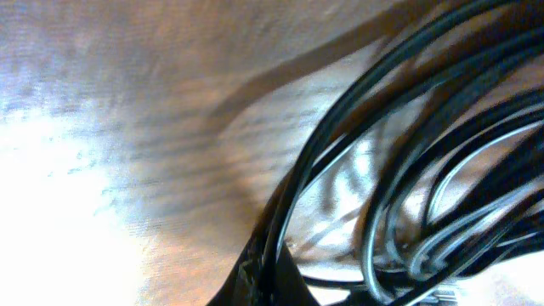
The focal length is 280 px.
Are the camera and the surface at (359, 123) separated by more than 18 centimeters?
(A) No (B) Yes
(A) No
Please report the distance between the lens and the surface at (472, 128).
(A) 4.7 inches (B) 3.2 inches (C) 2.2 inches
(B) 3.2 inches
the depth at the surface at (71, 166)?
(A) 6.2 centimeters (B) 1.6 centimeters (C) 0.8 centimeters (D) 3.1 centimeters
(A) 6.2 centimeters
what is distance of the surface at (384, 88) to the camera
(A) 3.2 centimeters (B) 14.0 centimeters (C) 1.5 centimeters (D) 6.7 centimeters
(D) 6.7 centimeters
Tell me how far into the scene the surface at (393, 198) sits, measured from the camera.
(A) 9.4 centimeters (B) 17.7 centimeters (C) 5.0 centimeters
(A) 9.4 centimeters
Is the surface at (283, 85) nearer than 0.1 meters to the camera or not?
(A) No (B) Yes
(B) Yes
